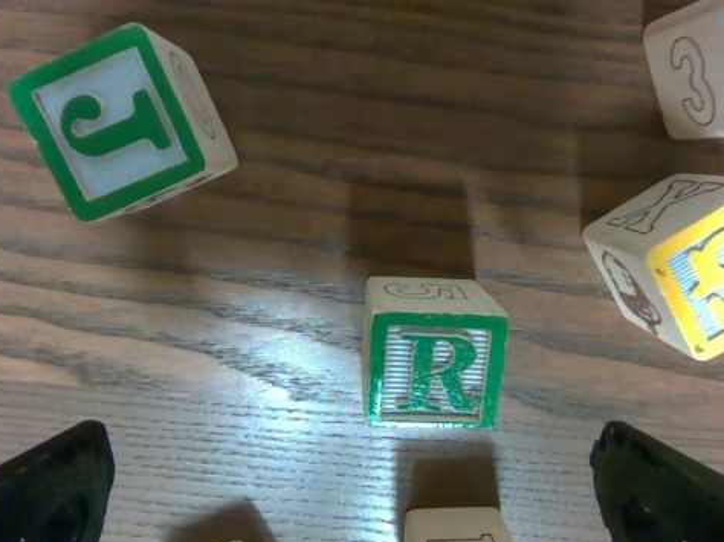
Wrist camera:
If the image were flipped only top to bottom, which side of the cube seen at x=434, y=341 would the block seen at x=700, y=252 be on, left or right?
right
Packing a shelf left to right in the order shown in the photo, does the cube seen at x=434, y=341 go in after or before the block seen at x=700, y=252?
before
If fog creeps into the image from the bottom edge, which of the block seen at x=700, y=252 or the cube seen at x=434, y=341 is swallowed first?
the cube
